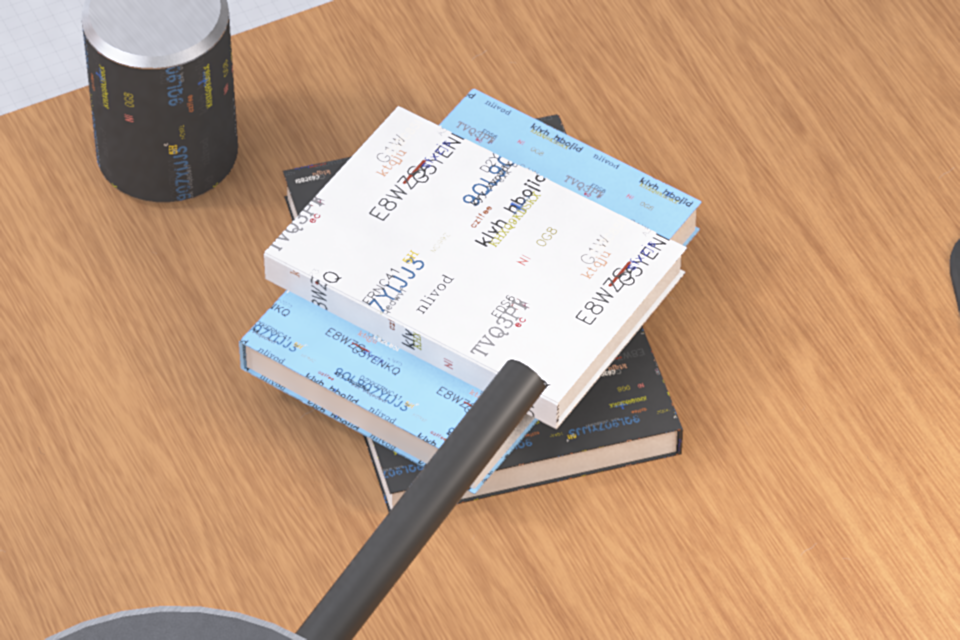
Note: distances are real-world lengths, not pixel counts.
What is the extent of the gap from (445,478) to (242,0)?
1416mm

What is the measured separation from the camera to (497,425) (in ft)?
6.084

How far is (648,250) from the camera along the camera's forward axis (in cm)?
202.0

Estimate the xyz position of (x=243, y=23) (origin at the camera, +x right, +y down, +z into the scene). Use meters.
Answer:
(-0.184, -0.231, 3.194)

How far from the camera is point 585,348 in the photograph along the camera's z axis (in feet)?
6.496

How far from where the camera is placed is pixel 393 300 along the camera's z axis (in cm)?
199.9

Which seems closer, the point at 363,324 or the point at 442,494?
the point at 442,494

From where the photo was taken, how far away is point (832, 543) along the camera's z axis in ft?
6.504

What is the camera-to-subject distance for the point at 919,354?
2.057 metres

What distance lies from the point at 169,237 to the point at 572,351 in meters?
0.248

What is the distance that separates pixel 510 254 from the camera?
2.018m

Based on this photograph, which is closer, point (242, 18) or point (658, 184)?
point (658, 184)

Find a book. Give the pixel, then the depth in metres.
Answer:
(474,262), 2.015 metres

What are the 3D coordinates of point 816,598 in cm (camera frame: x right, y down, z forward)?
(16.1, 13.3, 196.1)

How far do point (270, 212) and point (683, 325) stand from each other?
22.4cm

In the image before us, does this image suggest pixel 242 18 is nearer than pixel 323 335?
No

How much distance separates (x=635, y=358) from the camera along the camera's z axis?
2.029 m

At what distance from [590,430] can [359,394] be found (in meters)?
0.114
